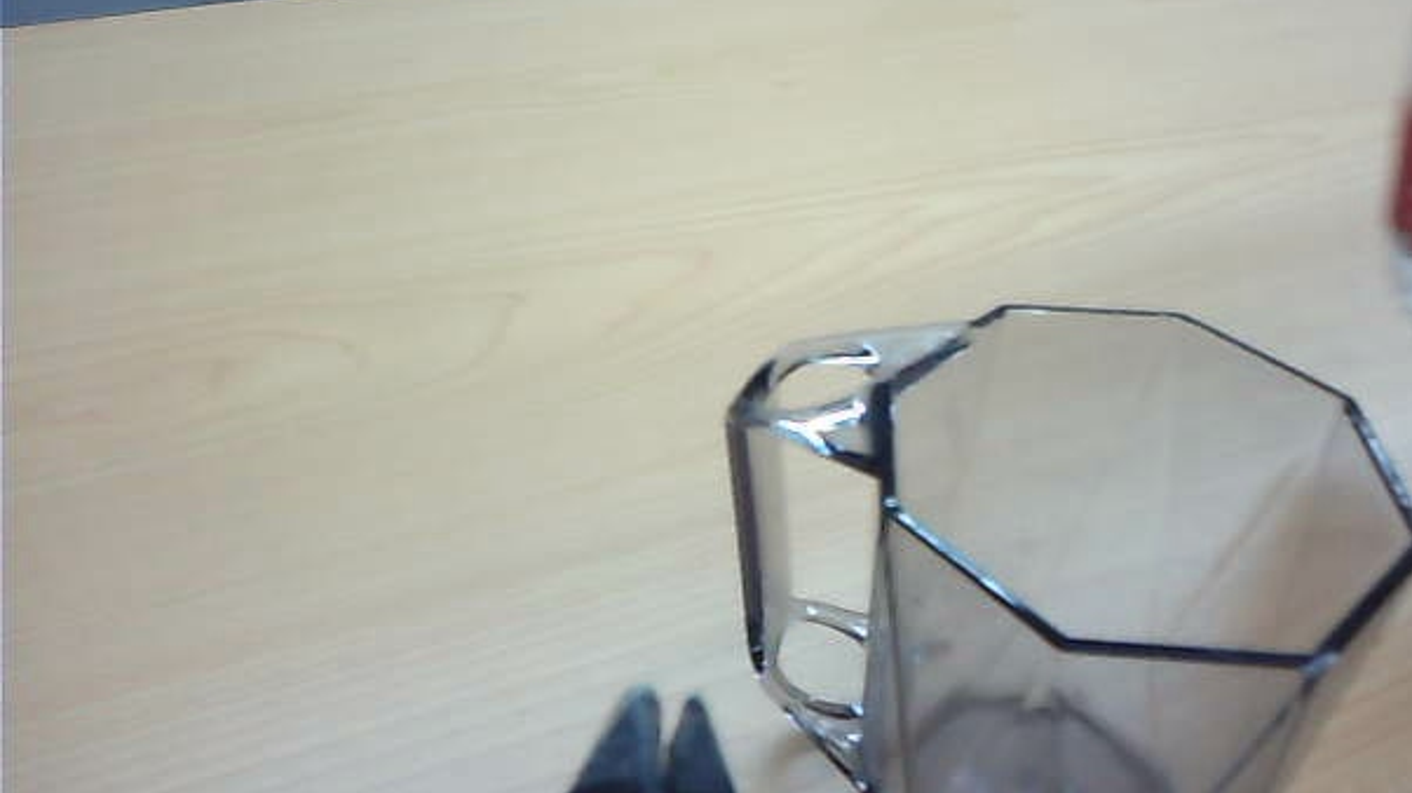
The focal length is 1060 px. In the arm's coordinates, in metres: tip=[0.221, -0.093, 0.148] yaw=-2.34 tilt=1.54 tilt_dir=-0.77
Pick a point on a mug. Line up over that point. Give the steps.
Mug: pixel (1150, 536)
Where the gripper would land: below the image
Error right in the image ~ 0.084 m
Error up in the image ~ 0.099 m
Image right, in the arm's axes = (cos(yaw), sin(yaw)) = (cos(-2.34), sin(-2.34)) = (-0.696, -0.718)
Image up, in the arm's axes = (-sin(yaw), cos(yaw)) = (0.718, -0.696)
Move = error right * image right + error up * image up = 0.084 * (-0.696, -0.718) + 0.099 * (0.718, -0.696) = (0.013, -0.129) m
Target = tip + move = (0.221, -0.093) + (0.013, -0.129) = (0.234, -0.222) m
Distance to move = sqrt(0.013**2 + (-0.129)**2) = 0.130 m
Lined up before moving (within 0.02 m)? 0.130 >= 0.02, so no
